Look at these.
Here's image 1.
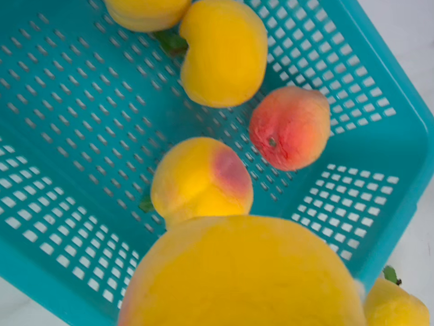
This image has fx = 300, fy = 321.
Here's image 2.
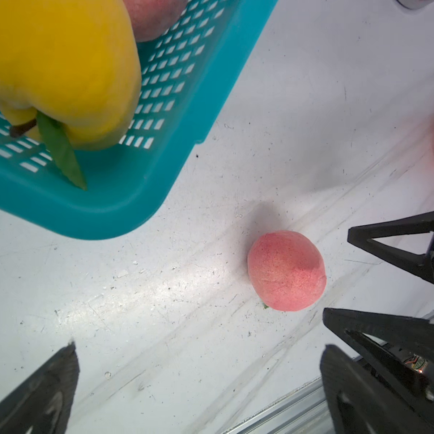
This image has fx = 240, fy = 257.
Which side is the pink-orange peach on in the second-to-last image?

right

